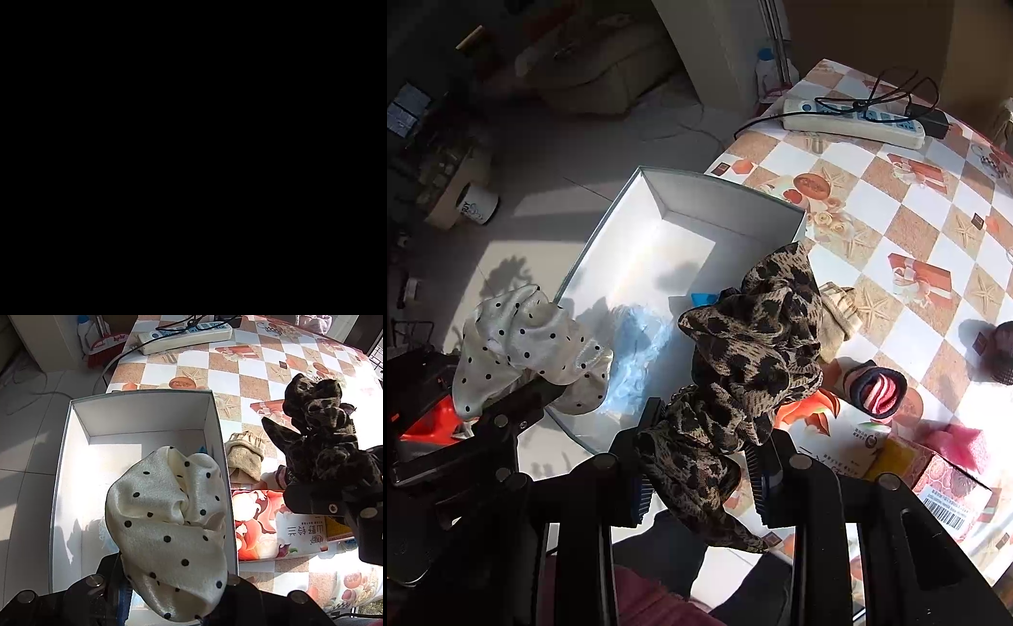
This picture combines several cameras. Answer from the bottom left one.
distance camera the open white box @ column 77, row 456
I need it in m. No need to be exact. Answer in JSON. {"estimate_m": 0.30}
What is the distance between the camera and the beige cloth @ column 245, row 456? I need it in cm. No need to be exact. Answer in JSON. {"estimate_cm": 33}
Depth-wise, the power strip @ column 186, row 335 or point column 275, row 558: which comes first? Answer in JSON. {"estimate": "point column 275, row 558"}
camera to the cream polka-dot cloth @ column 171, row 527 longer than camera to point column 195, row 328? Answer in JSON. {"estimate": false}
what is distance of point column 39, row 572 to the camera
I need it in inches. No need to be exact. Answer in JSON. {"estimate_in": 28}
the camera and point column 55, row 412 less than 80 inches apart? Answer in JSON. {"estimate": true}
